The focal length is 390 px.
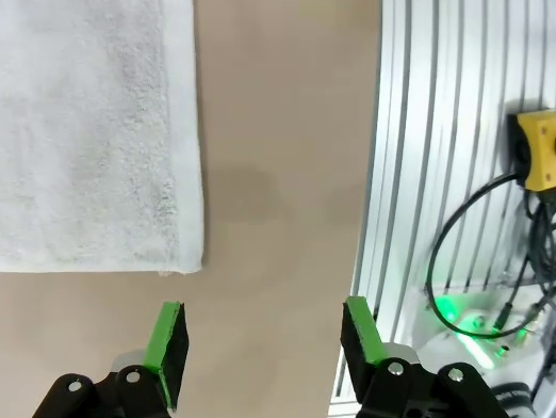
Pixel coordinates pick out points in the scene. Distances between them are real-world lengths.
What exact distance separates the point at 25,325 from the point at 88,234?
4.56 inches

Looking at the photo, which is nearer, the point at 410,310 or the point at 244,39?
the point at 244,39

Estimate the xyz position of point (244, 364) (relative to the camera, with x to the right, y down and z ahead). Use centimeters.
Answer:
(-2.5, 12.0, 28.2)

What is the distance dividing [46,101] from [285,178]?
156 mm

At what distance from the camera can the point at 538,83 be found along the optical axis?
35.7 cm

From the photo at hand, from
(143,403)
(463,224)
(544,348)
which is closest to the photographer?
(143,403)

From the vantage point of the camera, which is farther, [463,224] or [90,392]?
[463,224]

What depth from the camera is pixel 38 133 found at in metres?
0.207

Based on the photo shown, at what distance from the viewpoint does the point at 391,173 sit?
38.4cm

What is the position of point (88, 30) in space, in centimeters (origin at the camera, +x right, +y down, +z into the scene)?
(-10.8, -10.4, 18.8)

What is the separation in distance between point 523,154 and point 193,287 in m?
0.355

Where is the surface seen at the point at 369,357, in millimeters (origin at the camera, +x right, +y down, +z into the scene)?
(27, 44, 107)

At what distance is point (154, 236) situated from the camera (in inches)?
9.36

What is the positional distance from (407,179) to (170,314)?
0.318m

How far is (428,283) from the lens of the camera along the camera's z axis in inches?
16.62

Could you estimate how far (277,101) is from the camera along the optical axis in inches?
8.42

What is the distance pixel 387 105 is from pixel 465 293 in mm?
259

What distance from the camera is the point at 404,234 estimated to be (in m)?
0.410

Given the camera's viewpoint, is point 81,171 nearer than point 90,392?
No

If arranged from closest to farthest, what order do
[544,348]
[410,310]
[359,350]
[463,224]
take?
[359,350], [463,224], [410,310], [544,348]

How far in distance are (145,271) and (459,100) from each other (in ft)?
1.104

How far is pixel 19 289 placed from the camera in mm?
245

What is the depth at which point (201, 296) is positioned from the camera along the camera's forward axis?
0.842ft
